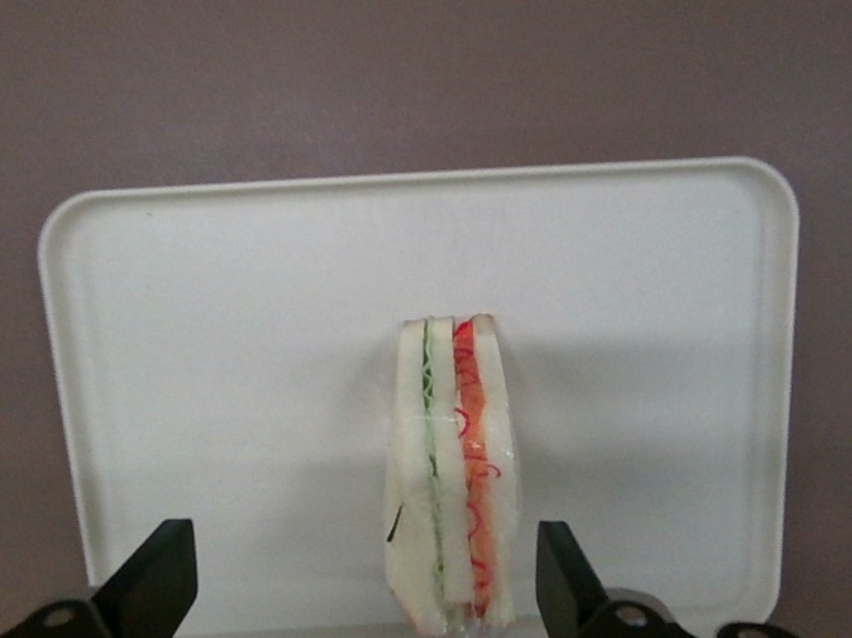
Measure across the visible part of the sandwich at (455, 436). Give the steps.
Real size ~ 14.6 cm
Opposite edges: (445, 635), (461, 320)
Size in pixels = sqrt((461 - 445)**2 + (635 - 320)**2) = 315 px
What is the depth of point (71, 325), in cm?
30.1
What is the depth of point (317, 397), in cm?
31.0
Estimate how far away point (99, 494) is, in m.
0.32
